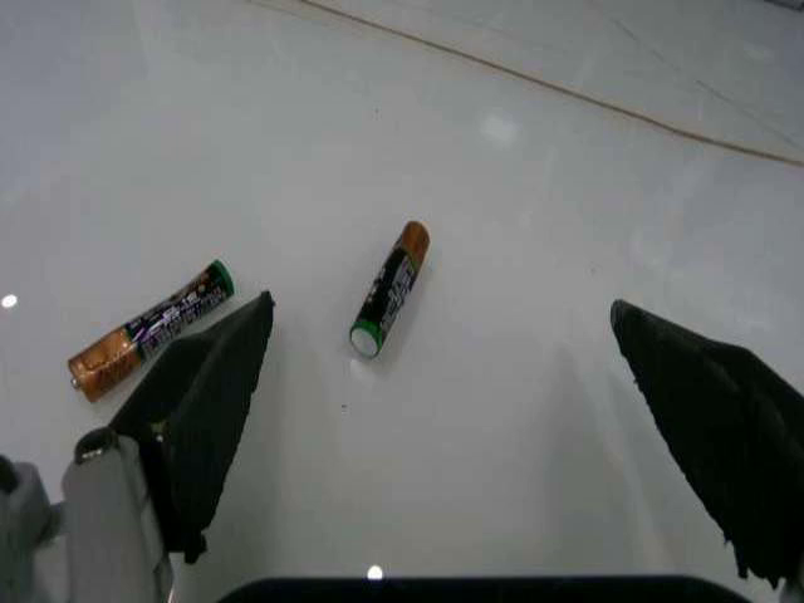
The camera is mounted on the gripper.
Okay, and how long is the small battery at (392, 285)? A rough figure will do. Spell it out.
Forty-one millimetres.
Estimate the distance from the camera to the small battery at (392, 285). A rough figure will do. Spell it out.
One hundred sixteen millimetres.
